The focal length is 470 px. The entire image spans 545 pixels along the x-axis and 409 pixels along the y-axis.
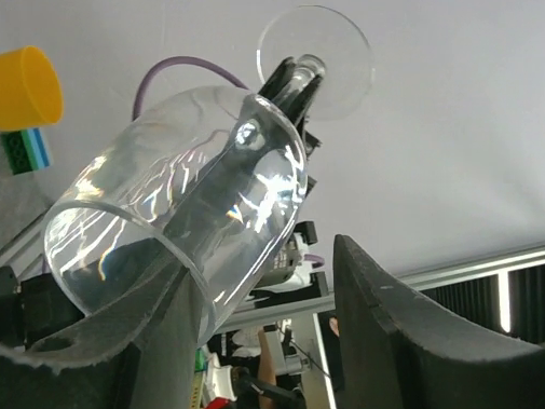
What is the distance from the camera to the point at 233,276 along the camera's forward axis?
136 mm

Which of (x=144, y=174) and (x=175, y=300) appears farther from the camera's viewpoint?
(x=144, y=174)

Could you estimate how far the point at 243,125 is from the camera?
6.24 inches

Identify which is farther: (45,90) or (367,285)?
(45,90)

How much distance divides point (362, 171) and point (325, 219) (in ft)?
0.368

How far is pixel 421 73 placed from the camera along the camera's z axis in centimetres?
77.7

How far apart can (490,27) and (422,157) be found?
24.2 centimetres

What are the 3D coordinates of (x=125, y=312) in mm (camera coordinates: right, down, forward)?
(-27, 20, 86)

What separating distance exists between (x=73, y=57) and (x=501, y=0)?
0.702 metres

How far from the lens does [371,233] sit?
2.885 ft

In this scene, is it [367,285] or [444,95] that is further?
[444,95]

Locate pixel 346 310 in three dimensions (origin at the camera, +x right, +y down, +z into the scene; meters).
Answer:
(0.014, 0.020, 0.087)

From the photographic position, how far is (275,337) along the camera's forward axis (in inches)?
43.51

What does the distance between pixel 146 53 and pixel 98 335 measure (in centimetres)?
74.3

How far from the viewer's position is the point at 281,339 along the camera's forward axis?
1.112 metres

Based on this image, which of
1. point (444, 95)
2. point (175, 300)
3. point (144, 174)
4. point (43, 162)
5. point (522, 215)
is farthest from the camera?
point (522, 215)

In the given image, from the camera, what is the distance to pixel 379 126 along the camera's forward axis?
0.807 meters

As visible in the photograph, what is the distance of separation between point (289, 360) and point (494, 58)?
769mm

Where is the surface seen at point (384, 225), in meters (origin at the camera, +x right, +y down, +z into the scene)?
(0.210, 0.038, 0.873)

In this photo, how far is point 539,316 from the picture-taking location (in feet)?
11.200

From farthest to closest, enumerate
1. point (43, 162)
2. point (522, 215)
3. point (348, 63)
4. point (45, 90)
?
1. point (522, 215)
2. point (43, 162)
3. point (45, 90)
4. point (348, 63)

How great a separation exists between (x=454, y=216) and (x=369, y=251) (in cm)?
17.3

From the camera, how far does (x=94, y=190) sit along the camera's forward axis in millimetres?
133
